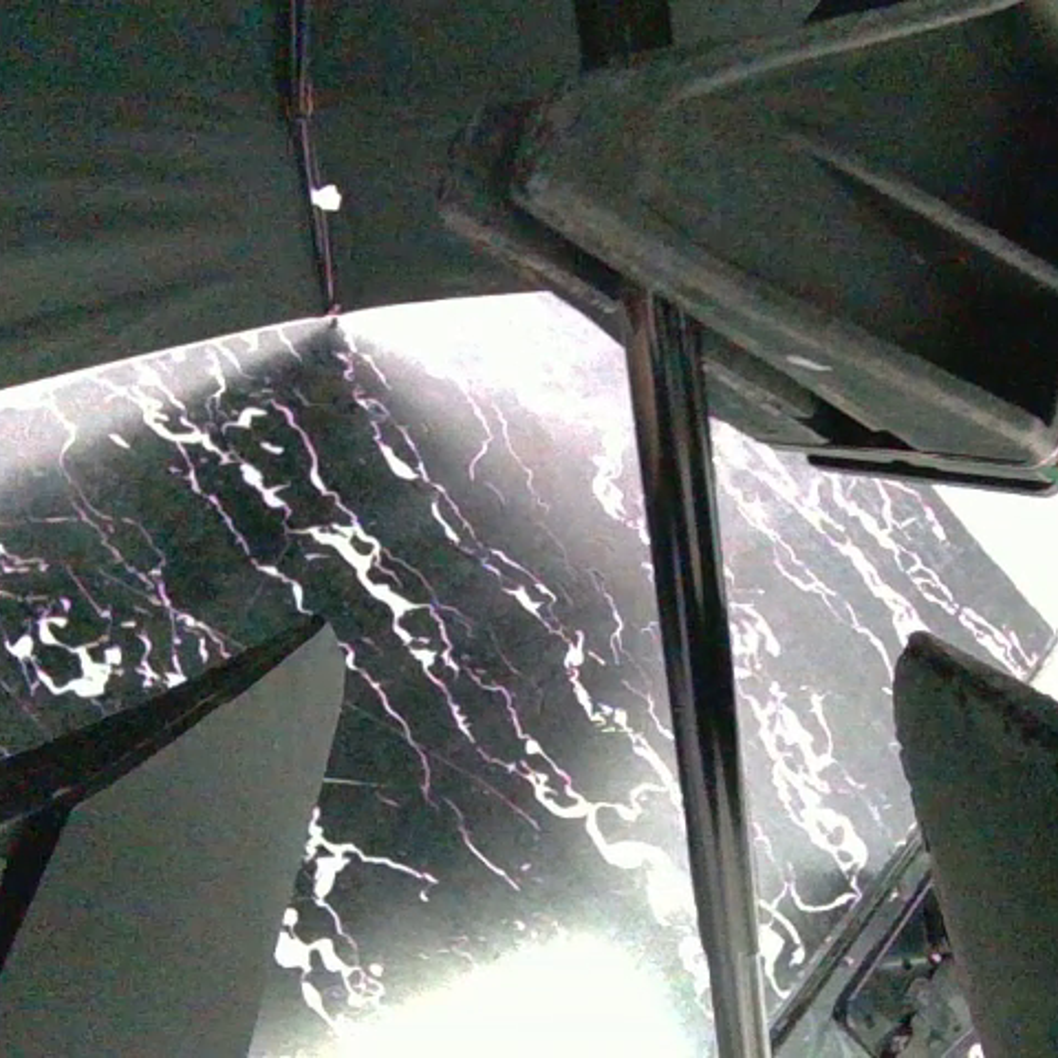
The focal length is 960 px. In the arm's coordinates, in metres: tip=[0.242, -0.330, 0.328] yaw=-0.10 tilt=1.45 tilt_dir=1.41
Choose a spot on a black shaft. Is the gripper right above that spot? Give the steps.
Black shaft: pixel (664, 336)
Going straight down, the gripper lands at: (609, 651)
Offset right in the image: about -0.017 m (as if seen from straight overhead; perspective puts the point's pixel right of the landing spot)
Offset up in the image: about 0.018 m
Image right, in the arm's axes = (cos(yaw), sin(yaw)) = (cos(-0.10), sin(-0.10)) = (0.995, -0.100)
Image up, in the arm's axes = (-sin(yaw), cos(yaw)) = (0.100, 0.995)
Move = offset right * image right + offset up * image up = -0.017 * (0.995, -0.100) + 0.018 * (0.100, 0.995) = (-0.015, 0.020) m
New position = tip + move = (0.242, -0.330) + (-0.015, 0.020) = (0.227, -0.310) m
Length of the move = sqrt((-0.015)^2 + 0.020^2) = 0.025 m
Lined up (within 0.02 m)? 0.025 >= 0.02, so no
